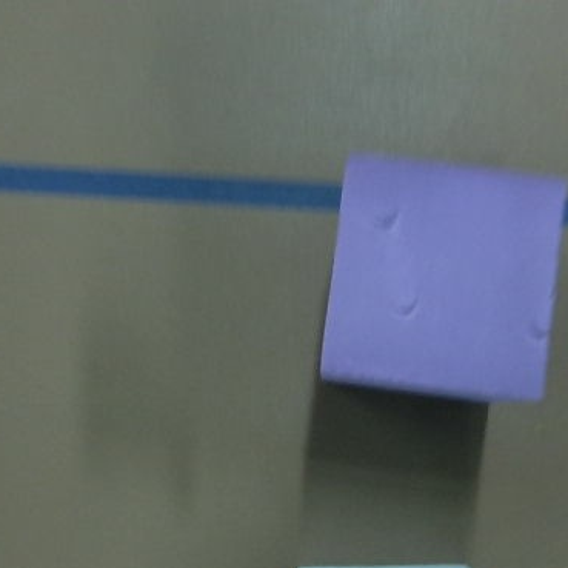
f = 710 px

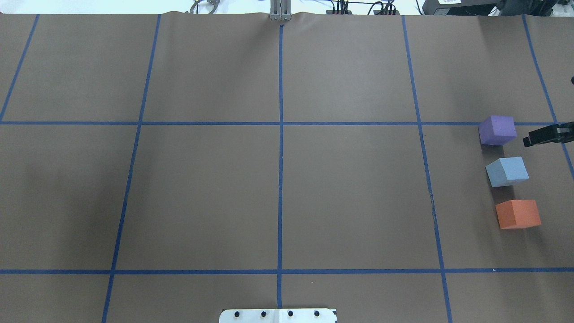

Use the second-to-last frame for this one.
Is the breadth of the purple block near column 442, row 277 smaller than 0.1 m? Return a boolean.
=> true
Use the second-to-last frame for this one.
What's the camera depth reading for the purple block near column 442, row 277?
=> 0.211 m
